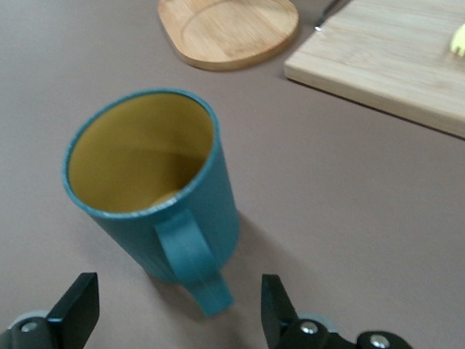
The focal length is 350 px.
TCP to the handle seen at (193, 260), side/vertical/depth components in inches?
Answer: right: 0.3, up: 0.9, back: 0.5
